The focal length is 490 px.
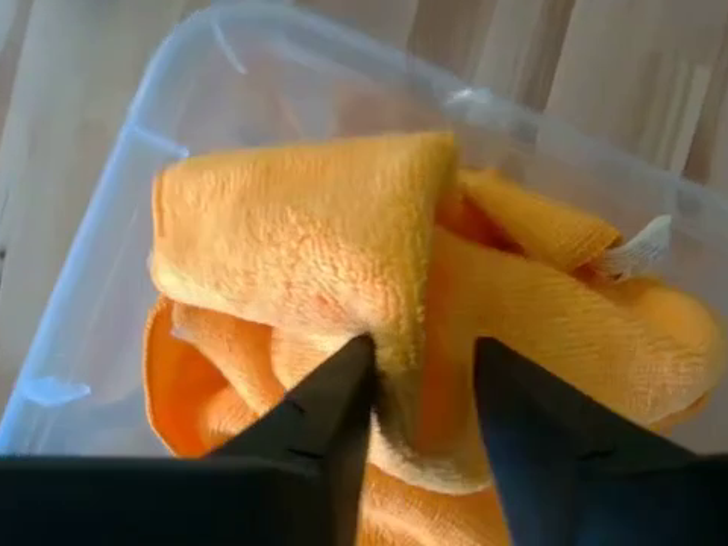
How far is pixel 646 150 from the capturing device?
0.283 meters

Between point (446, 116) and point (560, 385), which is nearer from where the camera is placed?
point (560, 385)

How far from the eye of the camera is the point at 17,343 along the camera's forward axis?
310mm

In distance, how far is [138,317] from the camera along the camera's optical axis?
0.305 metres

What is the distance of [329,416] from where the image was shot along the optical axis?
0.224ft

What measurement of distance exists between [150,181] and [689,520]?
12.35 inches

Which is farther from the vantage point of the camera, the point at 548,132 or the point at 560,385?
the point at 548,132

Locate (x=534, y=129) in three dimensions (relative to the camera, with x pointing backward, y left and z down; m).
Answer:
(-0.287, -0.101, -0.085)

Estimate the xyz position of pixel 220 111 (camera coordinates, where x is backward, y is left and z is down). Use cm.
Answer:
(-29.8, 8.6, -9.7)

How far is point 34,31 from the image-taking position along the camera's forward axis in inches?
11.89

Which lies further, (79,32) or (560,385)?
(79,32)

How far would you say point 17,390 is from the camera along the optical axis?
31.1 centimetres

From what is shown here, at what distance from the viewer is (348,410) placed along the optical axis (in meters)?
0.071

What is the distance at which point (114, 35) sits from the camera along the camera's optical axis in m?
0.300

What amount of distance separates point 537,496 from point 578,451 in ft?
0.051

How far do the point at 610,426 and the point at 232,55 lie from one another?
298 millimetres

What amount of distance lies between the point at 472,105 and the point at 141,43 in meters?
0.201

